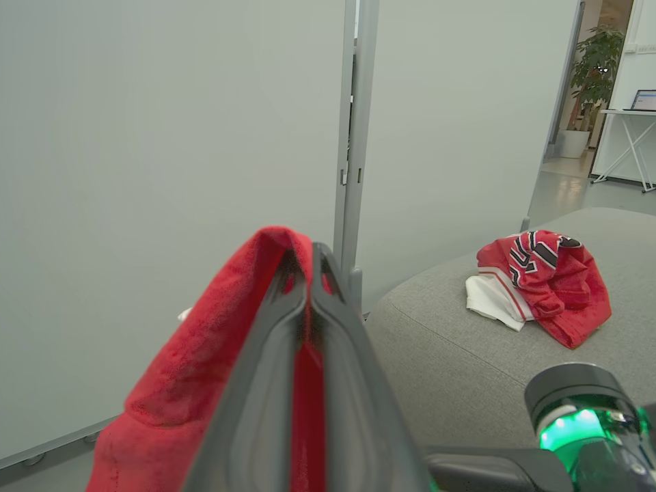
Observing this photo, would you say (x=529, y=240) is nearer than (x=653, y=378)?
No

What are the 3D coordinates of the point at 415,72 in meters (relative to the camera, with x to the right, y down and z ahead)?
(0.205, -0.412, 0.817)

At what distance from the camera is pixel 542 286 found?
1.545 feet

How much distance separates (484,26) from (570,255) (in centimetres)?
74.0

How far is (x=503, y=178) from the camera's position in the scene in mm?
1219

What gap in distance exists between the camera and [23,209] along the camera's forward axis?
44.4cm

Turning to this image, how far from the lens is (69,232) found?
0.490 m

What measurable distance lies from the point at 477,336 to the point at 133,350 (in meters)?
0.615

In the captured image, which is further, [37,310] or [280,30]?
[280,30]

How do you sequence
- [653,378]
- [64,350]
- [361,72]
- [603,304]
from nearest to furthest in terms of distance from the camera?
[653,378], [603,304], [64,350], [361,72]

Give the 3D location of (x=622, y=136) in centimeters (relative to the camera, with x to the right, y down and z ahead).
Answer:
(290.8, -108.6, 344.4)

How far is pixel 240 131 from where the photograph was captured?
0.613 m

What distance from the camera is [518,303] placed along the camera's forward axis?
0.492m

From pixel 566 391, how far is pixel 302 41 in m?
0.671

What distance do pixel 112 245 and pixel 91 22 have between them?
33.1cm

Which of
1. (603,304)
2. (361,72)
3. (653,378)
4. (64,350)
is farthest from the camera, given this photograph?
(361,72)

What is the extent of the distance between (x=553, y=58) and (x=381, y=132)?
0.810 meters

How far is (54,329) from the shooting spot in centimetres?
51.4

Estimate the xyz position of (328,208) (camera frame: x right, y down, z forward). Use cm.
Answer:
(0.0, -9.0, 79.8)

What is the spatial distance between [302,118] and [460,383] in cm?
55.3

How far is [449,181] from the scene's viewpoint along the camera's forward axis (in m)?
1.042

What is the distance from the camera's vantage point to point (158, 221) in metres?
0.572

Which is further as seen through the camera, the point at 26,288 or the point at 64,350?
the point at 64,350
